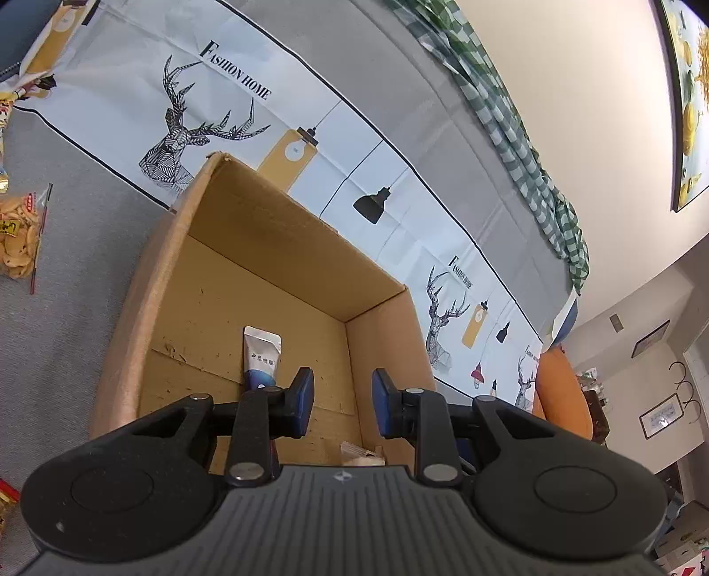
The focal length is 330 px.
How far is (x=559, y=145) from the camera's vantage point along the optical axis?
0.73 metres

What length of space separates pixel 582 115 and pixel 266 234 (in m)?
0.94

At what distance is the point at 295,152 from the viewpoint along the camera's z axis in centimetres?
46.9

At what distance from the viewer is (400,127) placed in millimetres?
498

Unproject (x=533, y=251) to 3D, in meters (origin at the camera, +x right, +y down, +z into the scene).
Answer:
(0.532, -0.123, 0.819)

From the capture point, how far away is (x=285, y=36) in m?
0.36

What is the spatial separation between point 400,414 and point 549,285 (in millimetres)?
1088

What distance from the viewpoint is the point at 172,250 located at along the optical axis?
0.524ft

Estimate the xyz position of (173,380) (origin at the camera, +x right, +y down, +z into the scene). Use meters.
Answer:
(-0.133, 0.066, 0.226)

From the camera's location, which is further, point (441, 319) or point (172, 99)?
point (441, 319)

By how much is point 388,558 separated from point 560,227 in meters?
1.03

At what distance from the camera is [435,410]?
8.9 cm

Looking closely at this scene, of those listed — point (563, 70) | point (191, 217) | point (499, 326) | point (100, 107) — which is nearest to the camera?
point (191, 217)

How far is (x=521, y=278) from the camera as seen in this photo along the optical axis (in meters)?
0.86

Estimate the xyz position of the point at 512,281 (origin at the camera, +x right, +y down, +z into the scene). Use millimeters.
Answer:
(470, -39, 843)

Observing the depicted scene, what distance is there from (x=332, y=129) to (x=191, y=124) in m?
0.21

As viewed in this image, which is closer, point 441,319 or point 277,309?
point 277,309

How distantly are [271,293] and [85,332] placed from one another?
21.1cm

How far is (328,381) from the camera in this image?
0.37m

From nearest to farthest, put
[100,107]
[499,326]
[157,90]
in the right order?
[100,107]
[157,90]
[499,326]

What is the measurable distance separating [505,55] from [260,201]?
2.284ft

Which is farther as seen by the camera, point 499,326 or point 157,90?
point 499,326

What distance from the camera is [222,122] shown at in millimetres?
398
